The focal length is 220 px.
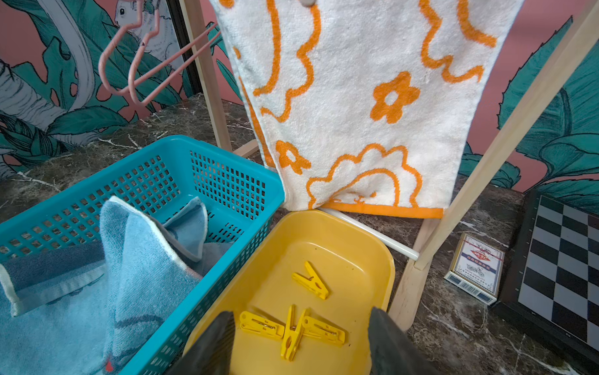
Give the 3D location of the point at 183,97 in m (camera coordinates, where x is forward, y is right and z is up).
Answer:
(0.828, -0.430, 0.309)

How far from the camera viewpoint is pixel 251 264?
26.9cm

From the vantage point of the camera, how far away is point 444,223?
0.271 metres

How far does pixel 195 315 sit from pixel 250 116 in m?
0.201

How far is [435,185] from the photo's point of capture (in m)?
0.282

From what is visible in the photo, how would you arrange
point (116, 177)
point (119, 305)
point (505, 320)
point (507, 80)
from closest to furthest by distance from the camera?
point (119, 305) → point (505, 320) → point (116, 177) → point (507, 80)

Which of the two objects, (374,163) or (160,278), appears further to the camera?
(374,163)

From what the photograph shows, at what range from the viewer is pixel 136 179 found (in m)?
0.356

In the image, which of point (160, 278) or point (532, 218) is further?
point (532, 218)

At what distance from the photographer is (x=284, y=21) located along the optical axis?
18.7 centimetres

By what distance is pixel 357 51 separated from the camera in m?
0.202

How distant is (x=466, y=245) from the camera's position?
349mm

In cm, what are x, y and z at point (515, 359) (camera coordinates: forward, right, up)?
(25.9, 25.9, -19.2)

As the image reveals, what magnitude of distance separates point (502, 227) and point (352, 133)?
1.200 ft

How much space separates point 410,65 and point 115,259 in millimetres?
331

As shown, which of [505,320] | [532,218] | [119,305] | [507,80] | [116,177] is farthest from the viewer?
[507,80]

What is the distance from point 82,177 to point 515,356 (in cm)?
79.1

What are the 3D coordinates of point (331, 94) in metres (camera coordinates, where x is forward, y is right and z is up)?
(0.223, 0.032, 0.086)

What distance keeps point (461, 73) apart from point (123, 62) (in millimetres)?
807

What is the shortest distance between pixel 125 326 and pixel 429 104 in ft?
1.143

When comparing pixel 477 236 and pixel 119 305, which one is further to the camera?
pixel 477 236

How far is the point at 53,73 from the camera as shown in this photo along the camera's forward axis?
519 mm

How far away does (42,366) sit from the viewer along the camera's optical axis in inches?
8.33
